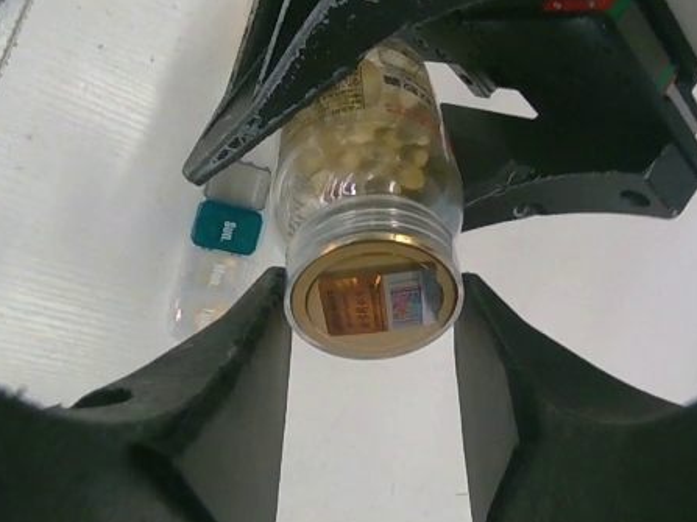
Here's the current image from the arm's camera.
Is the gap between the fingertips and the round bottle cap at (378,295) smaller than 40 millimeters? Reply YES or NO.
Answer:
YES
